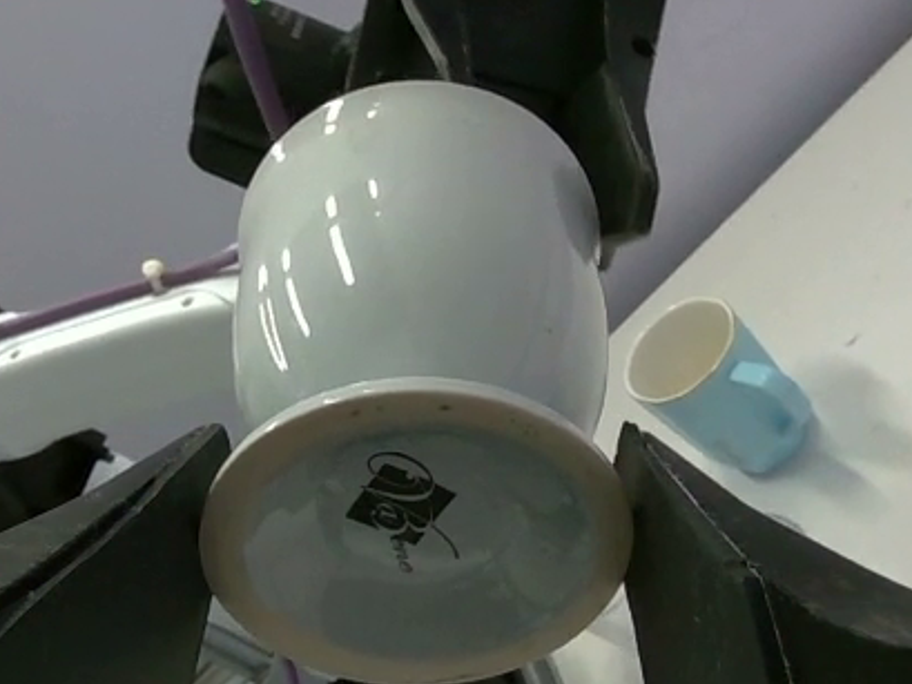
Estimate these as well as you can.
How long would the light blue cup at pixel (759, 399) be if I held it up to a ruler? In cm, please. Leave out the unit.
12.4
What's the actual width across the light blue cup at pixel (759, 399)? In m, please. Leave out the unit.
0.075
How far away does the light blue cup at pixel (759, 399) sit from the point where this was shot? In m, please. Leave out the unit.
0.541
